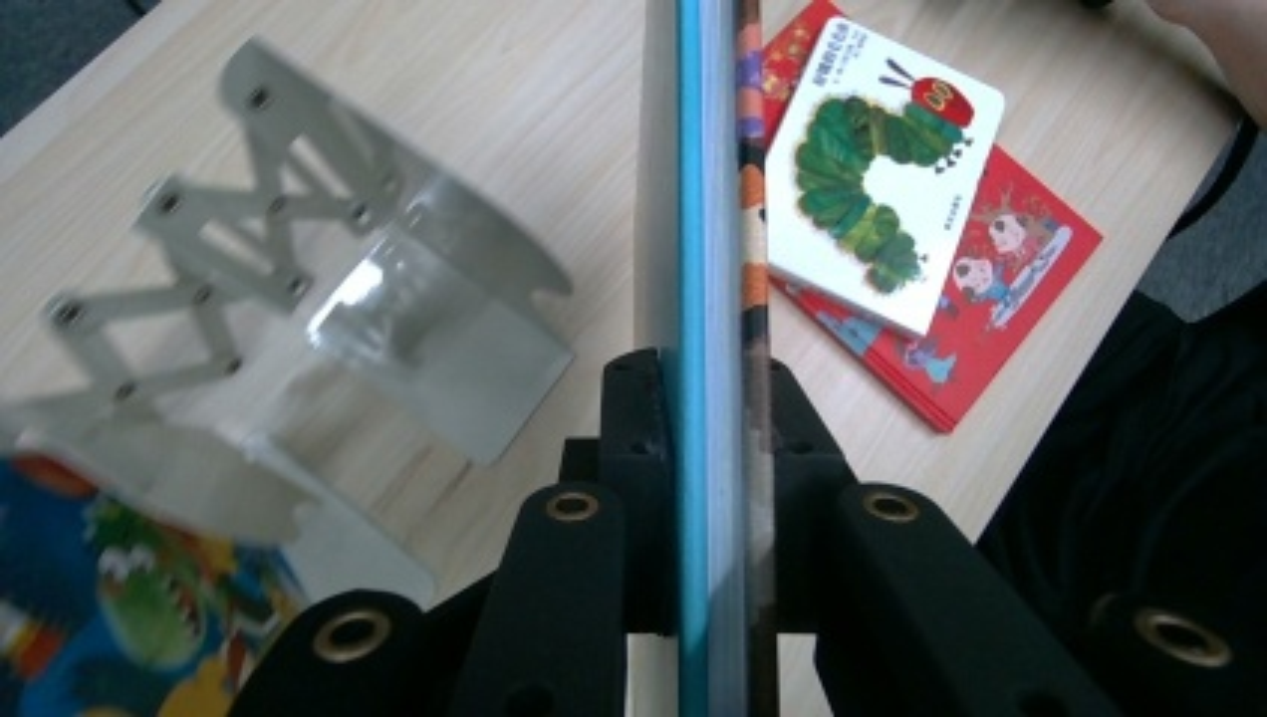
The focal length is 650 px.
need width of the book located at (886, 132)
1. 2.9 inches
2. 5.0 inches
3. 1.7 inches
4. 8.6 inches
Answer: 2.
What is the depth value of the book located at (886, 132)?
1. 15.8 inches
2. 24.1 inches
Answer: 1.
